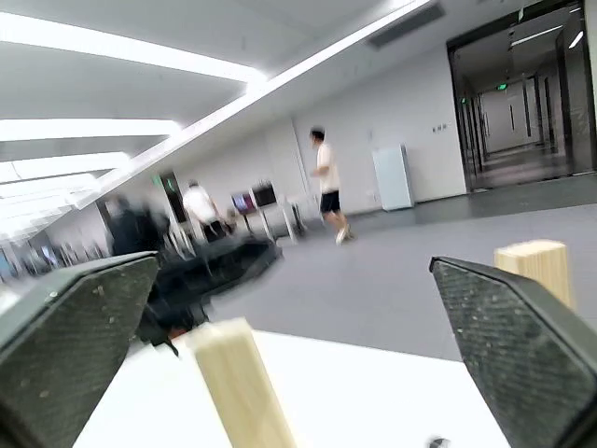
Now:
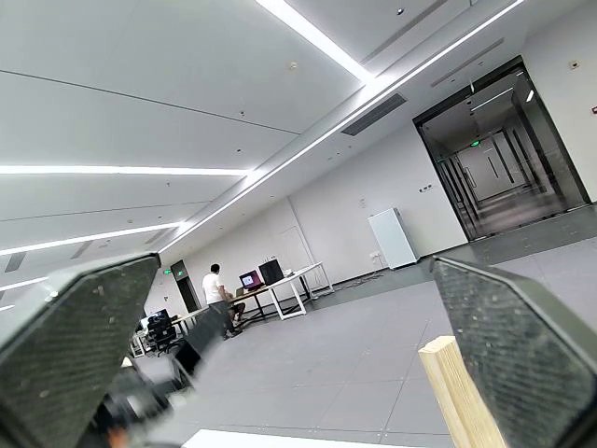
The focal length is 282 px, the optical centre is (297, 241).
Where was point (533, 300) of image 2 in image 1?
on the gripper
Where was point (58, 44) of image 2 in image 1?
out of view
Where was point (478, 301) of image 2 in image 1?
on the gripper
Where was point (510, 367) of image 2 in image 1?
on the gripper
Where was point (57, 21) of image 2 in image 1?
out of view
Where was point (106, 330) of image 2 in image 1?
on the gripper
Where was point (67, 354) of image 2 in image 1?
on the gripper
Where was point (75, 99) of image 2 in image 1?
out of view
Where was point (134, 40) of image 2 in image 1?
out of view
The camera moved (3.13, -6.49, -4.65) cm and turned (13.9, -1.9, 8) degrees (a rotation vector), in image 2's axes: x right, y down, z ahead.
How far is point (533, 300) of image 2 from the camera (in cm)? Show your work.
In image 1: it moves with the camera, so can't triangulate
Depth by eye ≈ 5.6 cm
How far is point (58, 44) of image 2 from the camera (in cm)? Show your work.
In image 1: out of view, so can't triangulate
Depth by eye ≈ 158.7 cm
